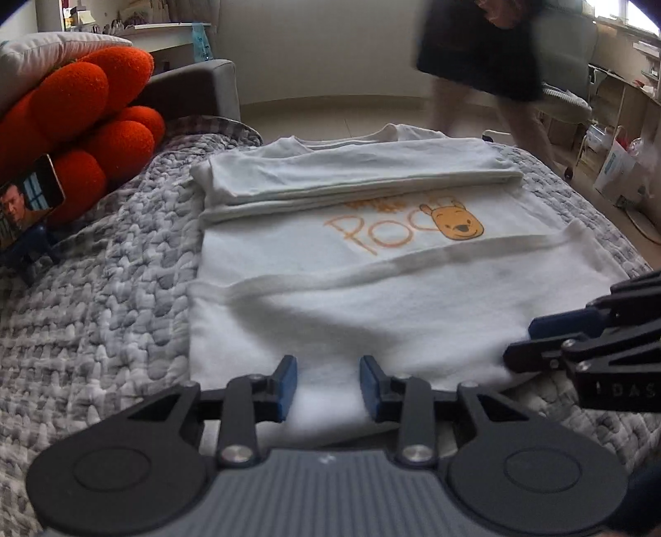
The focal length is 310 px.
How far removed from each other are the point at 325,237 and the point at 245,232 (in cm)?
6.5

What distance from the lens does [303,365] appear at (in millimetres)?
168

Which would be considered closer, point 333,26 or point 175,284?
point 175,284

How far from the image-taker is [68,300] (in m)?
0.230

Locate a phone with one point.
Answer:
(29, 202)

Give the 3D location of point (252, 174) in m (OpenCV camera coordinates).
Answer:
(-0.074, -0.116, 0.286)

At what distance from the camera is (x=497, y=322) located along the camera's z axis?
181mm

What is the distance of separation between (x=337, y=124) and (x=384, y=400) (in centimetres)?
174.1

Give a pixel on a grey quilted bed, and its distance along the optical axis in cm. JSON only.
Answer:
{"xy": [103, 289], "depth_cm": 21.9}

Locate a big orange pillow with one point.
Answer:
(82, 111)

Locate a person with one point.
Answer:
[487, 49]

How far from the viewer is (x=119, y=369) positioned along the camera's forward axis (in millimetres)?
167

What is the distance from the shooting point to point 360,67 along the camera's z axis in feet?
5.221

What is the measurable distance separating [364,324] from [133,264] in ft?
0.668

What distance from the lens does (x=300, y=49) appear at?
148.3cm

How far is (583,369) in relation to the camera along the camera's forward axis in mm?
91

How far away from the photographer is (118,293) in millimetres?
214

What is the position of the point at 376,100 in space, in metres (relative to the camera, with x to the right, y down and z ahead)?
(0.328, -1.270, 1.770)

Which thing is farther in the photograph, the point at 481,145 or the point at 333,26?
the point at 333,26

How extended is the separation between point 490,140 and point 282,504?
5.993 ft

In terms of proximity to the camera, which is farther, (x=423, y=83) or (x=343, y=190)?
(x=423, y=83)
